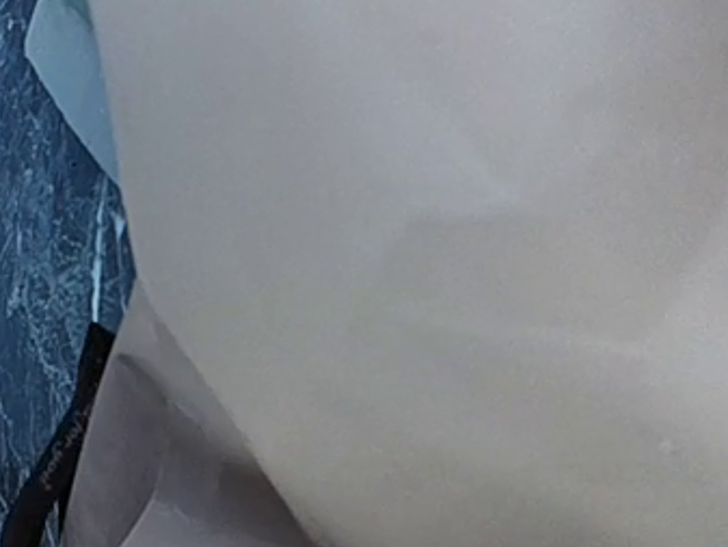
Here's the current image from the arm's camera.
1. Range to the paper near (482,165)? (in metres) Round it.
0.11 metres from the camera.
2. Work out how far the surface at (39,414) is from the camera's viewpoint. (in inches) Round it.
That's 10 inches.
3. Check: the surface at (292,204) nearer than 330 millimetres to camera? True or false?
true
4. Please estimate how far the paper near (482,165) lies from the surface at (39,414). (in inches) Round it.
Estimated: 8 inches.
